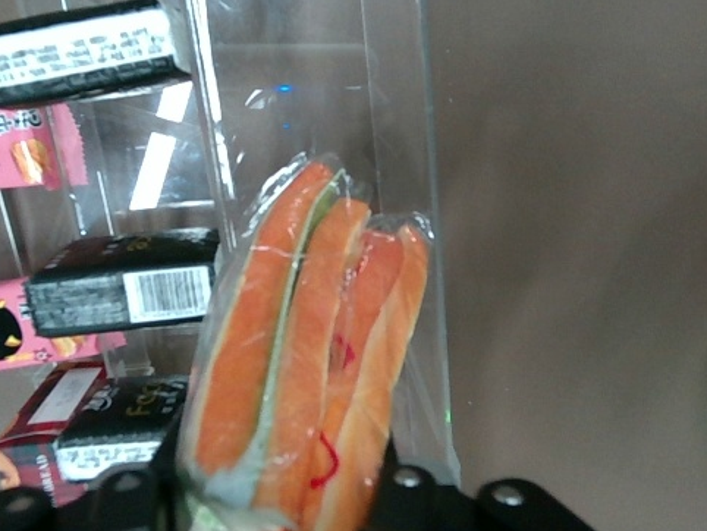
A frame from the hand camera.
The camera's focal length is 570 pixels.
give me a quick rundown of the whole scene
A clear-wrapped item with orange-looking bread and green and red filling sits upright in the middle. To its left are small dark boxes and pink packets in see-through compartments. The right side is a plain, empty brownish-grey area, and black gripper parts show along the bottom edge.
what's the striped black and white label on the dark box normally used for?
scanning to identify the product
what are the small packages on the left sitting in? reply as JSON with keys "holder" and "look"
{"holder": "compartments", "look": "clear plastic"}
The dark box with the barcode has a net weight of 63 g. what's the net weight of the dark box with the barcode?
The dark box with the barcode has a net weight of 63 g.
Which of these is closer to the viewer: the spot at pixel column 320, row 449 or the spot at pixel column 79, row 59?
spot at pixel column 320, row 449
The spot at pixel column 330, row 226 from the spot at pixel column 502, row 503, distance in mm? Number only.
86
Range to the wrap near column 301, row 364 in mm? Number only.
134
